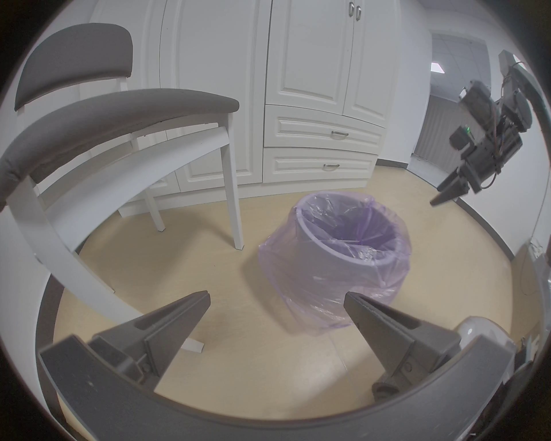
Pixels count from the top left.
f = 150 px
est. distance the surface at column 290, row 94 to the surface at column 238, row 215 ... 54 centimeters
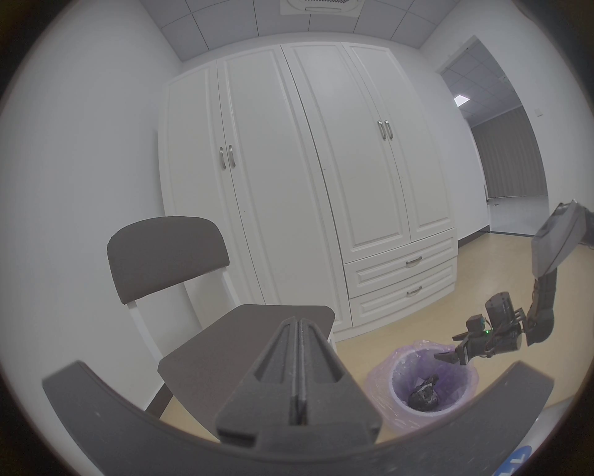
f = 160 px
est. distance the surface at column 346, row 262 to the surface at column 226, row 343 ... 58 centimeters
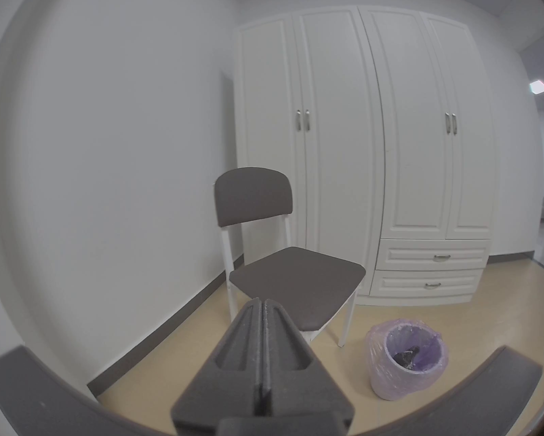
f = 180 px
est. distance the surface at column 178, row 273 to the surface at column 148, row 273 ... 19 centimeters
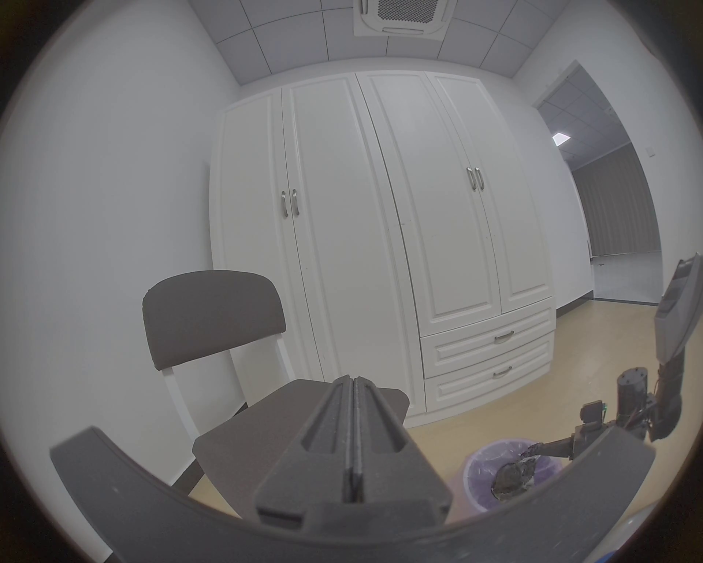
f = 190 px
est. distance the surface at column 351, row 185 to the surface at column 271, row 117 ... 57 centimeters
